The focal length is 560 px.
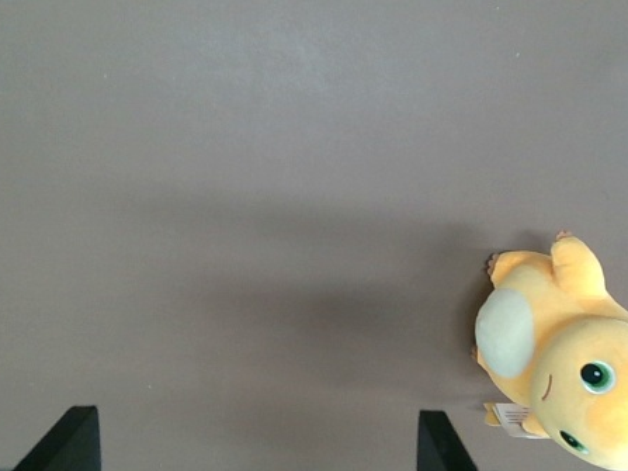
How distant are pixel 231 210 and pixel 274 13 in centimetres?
19.8

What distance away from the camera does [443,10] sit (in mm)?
534

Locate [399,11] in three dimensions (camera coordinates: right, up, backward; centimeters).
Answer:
(8.2, 21.5, -53.3)

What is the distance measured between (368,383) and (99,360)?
0.968 ft

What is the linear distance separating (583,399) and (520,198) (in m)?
0.208

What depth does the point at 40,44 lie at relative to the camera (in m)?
0.530

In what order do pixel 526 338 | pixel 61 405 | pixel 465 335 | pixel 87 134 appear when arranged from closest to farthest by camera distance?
pixel 526 338, pixel 87 134, pixel 465 335, pixel 61 405

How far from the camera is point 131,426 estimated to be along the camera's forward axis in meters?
0.624

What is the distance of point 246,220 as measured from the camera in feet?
1.891

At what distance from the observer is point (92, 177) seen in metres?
0.560

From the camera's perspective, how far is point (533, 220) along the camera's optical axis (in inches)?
22.85

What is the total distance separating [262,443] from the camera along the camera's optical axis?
0.634m

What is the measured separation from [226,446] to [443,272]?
0.310 meters

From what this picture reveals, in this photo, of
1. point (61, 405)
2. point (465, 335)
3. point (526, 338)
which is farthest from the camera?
point (61, 405)

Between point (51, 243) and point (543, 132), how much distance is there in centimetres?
51.3

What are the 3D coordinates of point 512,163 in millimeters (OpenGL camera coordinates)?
(201, 73, -567)

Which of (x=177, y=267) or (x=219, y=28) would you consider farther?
(x=177, y=267)

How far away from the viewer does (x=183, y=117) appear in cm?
54.9

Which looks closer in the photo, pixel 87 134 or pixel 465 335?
pixel 87 134

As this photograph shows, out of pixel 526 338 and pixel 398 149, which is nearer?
pixel 526 338

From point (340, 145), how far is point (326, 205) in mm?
63

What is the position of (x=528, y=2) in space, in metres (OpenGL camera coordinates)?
(0.207, 0.225, -0.536)

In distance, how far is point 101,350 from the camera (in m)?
0.603
